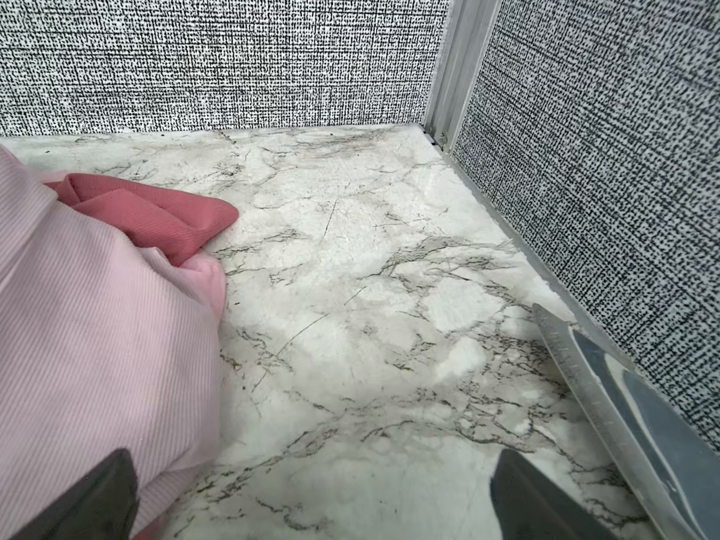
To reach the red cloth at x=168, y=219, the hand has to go left.
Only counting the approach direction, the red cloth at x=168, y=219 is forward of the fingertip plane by 6 inches.
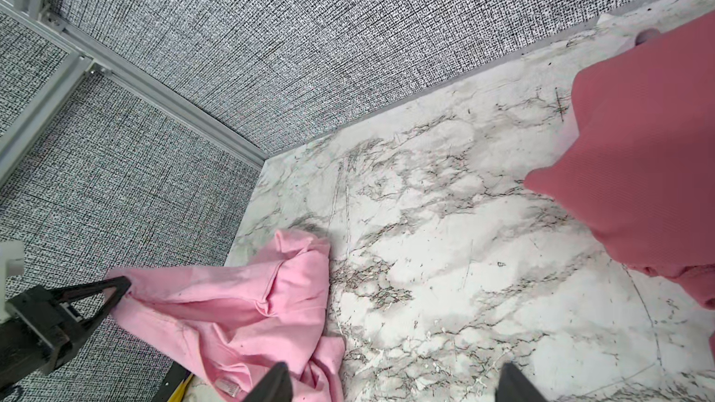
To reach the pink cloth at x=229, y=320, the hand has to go left.
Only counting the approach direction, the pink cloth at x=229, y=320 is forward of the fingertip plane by 11 inches.
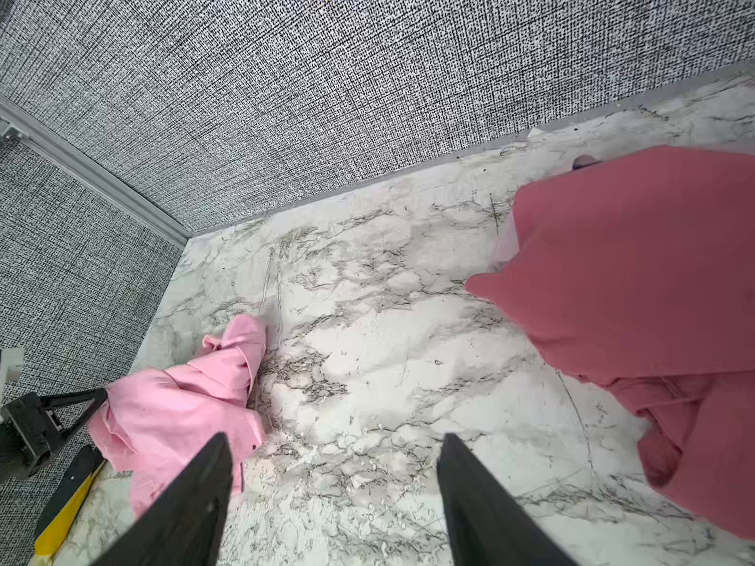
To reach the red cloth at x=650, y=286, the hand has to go right.
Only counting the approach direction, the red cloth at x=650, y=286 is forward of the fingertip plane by 4 inches.
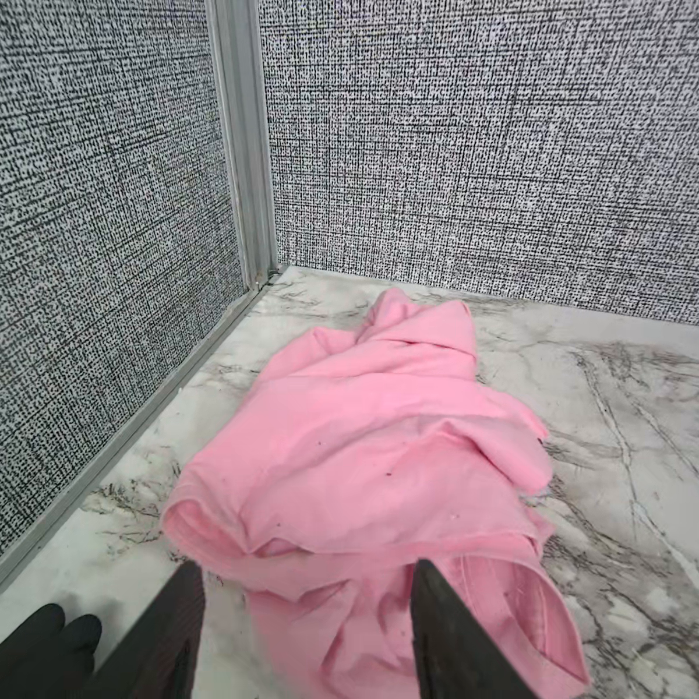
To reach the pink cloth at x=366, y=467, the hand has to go right.
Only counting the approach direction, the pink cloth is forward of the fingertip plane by 5 inches.
